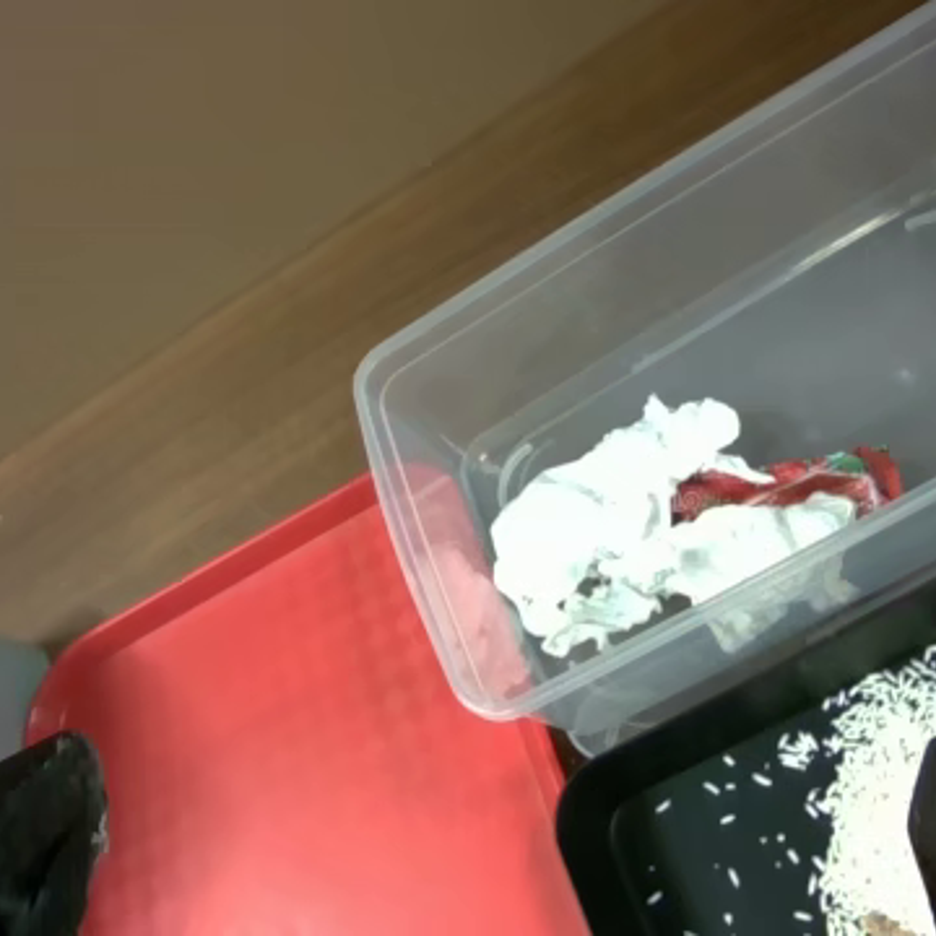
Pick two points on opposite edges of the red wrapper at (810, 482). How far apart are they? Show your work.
Physical size ≈ 9.0 cm
Opposite edges: (678, 488), (899, 479)
Size in the image = sqrt((899 - 678)^2 + (488 - 479)^2) = 221 px
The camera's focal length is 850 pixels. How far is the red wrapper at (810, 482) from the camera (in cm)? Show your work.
Distance = focal length * physical size / size in the image = 850 * 9.0 / 221 = 34.6 cm
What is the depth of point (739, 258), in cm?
41.6
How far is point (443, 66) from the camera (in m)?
0.557
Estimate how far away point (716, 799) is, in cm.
33.6
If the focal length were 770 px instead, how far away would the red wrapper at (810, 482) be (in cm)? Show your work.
Distance = focal length * physical size / size in the image = 770 * 9.0 / 221 = 31.4 cm
